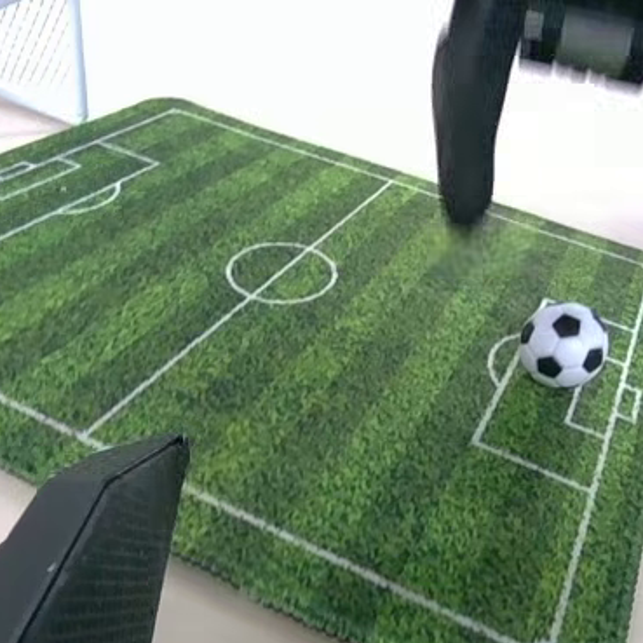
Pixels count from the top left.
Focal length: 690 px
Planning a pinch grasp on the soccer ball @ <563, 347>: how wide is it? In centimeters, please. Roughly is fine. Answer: 2 cm
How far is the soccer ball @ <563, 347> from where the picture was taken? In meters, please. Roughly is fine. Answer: 0.17 m
